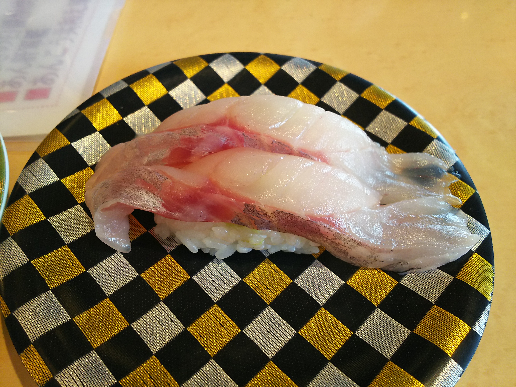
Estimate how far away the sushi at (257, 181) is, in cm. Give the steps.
Edge pixels: (86, 188), (466, 216)
Actual span ≈ 12.1 cm
Span in pixels = √((466 − 86)² + (216 − 188)²) = 381 px
Focal length ≈ 390 px
Depth = focal length × actual span ÷ span in pixels = 390 × 12.1 ÷ 381 = 12.4 cm
